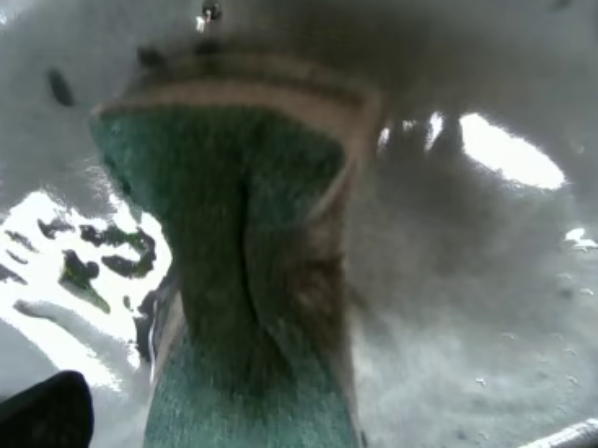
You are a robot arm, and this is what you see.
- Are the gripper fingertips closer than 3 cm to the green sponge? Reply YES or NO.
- NO
